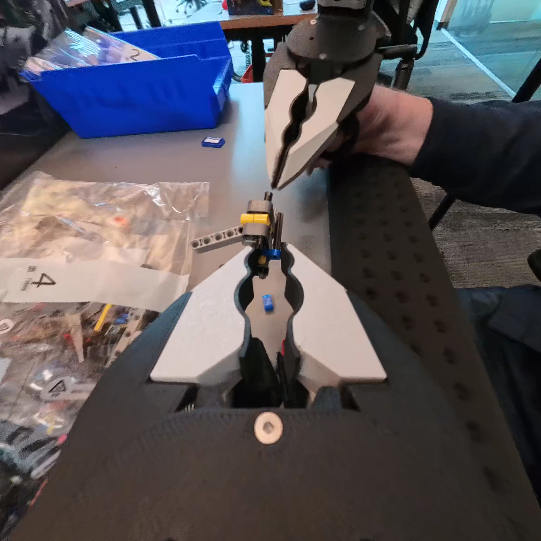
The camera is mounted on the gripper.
<question>The spot at (173, 107) or the spot at (193, 388), which one's closer?</question>
<answer>Between the spot at (193, 388) and the spot at (173, 107), the one closer to the camera is the spot at (193, 388).</answer>
<question>Of the spot at (513, 237) and the spot at (433, 131), which has the smaller depth?</question>
<answer>Comparing the spot at (513, 237) with the spot at (433, 131), the nearer to the camera is the spot at (433, 131).</answer>
<question>Does the spot at (438, 366) appear closer to the camera than the spot at (343, 5) in this picture?</question>
<answer>yes</answer>
<question>I'd like to know the distance between the spot at (39, 154) and the spot at (173, 107).</question>
<answer>The distance from the spot at (39, 154) to the spot at (173, 107) is 26.3 cm.</answer>
<question>What depth would a depth sensor at the camera report for the spot at (39, 154)?</question>
<answer>Along the camera's viewing axis, the spot at (39, 154) is 41.0 cm out.</answer>
<question>Determine the distance from the spot at (433, 131) to the spot at (193, 388).</question>
<answer>Between the spot at (433, 131) and the spot at (193, 388), the distance is 33.8 cm.</answer>
